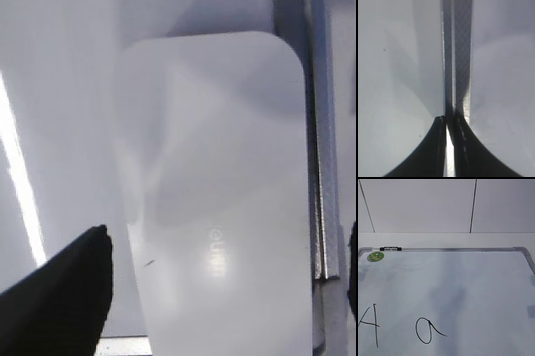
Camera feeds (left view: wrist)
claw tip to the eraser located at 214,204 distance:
2 centimetres
